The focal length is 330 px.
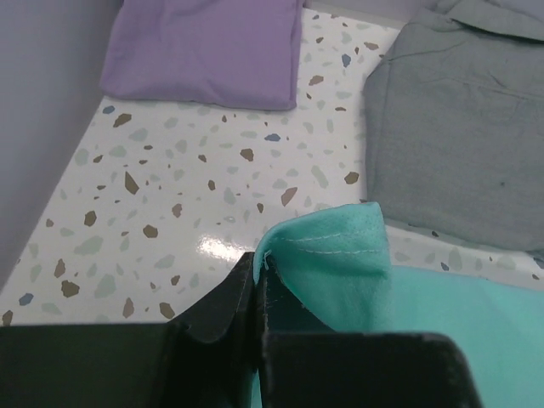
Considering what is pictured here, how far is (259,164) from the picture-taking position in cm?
40.9

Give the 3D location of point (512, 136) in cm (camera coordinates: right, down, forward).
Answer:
(28.3, -8.5, 39.5)

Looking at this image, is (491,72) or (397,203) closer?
(397,203)

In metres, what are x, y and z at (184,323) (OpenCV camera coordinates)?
(-0.021, 0.026, 0.073)

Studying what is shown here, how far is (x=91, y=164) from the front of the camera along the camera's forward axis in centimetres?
41.1

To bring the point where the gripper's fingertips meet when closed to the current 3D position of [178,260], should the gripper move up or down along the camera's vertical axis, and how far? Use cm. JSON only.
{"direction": "down", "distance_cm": 3.7}

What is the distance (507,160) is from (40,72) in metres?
0.555

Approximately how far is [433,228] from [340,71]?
9.41 inches

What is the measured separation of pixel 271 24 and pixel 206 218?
0.266 metres

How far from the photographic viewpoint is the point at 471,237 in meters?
0.358

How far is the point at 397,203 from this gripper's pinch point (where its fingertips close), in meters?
0.259

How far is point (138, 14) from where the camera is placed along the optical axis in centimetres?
42.1

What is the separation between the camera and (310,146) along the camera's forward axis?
41.5 centimetres

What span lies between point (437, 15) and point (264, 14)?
22.4cm

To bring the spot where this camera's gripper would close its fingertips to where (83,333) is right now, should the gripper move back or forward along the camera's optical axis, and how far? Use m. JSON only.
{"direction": "back", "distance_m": 0.115}

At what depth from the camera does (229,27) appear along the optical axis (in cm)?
42.8

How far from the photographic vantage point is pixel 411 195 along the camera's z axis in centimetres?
36.7

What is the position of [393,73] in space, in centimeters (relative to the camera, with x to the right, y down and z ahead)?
(14.3, -16.5, 40.7)

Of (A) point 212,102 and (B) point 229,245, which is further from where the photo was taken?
(A) point 212,102

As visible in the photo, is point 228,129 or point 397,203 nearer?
point 397,203

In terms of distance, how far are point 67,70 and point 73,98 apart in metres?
0.034

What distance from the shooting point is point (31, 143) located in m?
0.389

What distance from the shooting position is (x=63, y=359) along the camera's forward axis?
31 mm

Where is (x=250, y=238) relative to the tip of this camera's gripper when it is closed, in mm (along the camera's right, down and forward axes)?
(-23, 12, 234)

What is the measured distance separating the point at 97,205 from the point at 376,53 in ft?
1.366
